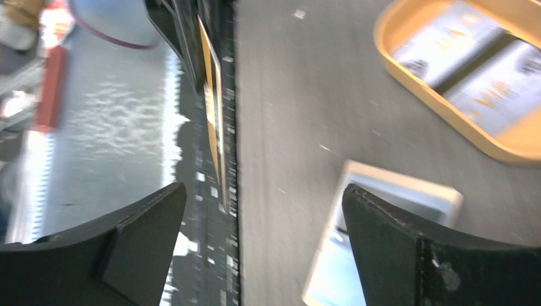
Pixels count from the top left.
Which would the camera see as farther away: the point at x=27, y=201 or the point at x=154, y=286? point at x=27, y=201
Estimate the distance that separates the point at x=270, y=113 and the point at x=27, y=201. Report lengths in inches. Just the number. 23.6
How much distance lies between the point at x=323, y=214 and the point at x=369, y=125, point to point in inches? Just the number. 4.3
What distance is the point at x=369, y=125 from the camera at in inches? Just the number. 11.8
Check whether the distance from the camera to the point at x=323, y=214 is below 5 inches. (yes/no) No
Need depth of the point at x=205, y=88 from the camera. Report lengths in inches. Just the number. 5.5
